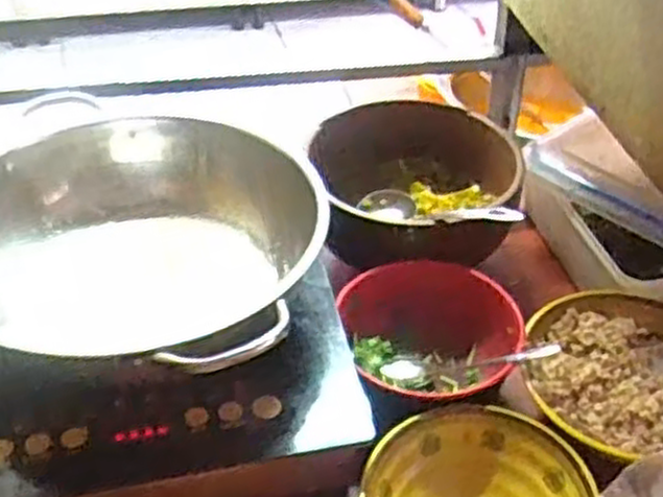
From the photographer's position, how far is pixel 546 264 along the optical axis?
0.833m

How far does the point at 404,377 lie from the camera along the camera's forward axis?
71.7cm

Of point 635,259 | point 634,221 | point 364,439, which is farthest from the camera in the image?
point 635,259

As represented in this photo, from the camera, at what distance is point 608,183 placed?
802 mm

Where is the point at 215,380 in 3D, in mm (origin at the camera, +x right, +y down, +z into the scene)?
(-86, 99, 617)

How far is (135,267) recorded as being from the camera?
2.326 ft

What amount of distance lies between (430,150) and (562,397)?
13.66 inches

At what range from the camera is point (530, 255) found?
838 mm

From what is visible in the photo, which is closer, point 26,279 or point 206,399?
point 206,399

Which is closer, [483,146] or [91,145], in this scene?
[91,145]

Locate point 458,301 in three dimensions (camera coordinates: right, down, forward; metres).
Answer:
(0.118, 0.049, 0.750)

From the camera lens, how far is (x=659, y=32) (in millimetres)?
560

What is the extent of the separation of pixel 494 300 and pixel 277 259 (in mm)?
198

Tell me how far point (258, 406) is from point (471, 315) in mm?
237

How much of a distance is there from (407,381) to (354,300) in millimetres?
101

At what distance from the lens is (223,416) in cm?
59.9

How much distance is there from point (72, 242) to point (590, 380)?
18.09 inches

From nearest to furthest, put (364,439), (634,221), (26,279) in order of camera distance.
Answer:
(364,439), (26,279), (634,221)

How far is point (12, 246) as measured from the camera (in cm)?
70.8

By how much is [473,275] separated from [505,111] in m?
0.272

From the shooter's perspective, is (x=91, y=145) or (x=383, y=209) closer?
(x=91, y=145)

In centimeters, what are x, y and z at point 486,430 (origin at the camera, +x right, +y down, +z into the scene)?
(12.4, 14.7, 64.5)

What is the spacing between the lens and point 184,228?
0.767 meters
